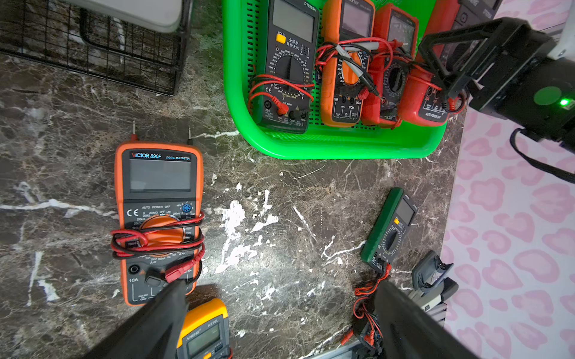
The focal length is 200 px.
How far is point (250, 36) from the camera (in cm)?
26.9
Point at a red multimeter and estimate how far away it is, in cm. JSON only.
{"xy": [396, 25], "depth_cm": 30.9}
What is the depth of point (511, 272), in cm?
54.3
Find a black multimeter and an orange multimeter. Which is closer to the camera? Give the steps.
Black multimeter: at (394, 221), depth ≈ 42.7 cm
Orange multimeter: at (158, 171), depth ≈ 20.9 cm
Depths: 20.9 < 42.7
Answer: orange multimeter
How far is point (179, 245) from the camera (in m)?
0.214
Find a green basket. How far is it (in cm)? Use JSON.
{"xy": [306, 147], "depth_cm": 22.3}
